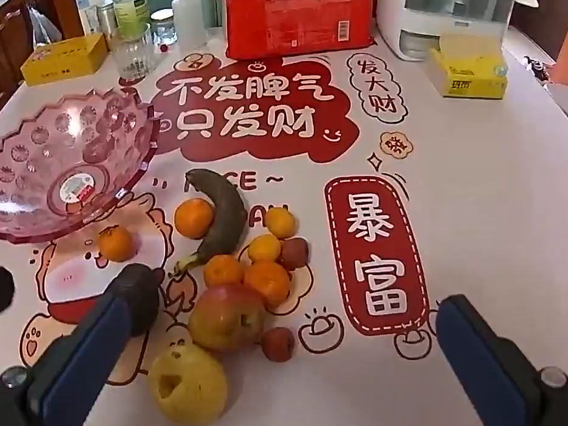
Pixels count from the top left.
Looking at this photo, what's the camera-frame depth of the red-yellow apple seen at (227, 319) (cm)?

29.2 cm

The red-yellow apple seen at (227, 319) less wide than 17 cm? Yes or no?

yes

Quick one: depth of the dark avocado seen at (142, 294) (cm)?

32.0 cm

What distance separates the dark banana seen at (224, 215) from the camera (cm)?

40.2 cm

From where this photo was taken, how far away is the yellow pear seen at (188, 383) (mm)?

255 mm

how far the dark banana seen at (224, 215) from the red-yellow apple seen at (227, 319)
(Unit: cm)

13.6 cm

